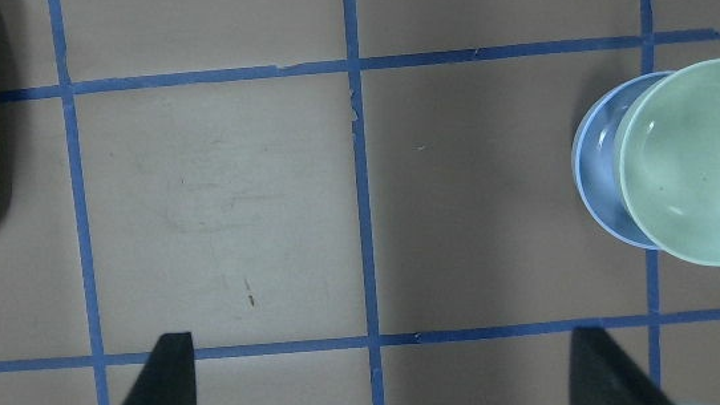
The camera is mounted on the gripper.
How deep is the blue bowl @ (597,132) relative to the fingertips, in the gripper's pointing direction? 0.315 m
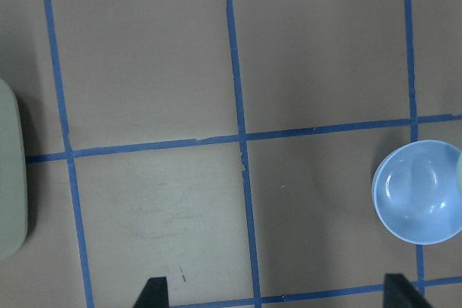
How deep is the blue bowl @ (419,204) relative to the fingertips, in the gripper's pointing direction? 0.339 m
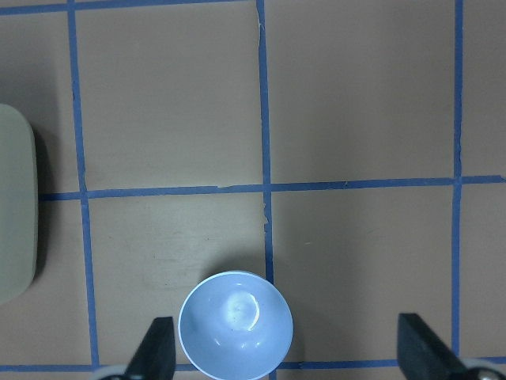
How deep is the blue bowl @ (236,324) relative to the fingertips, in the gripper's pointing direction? 0.314 m
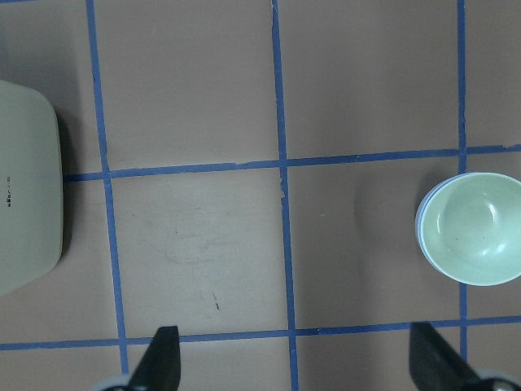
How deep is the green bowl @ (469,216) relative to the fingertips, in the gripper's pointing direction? 0.354 m
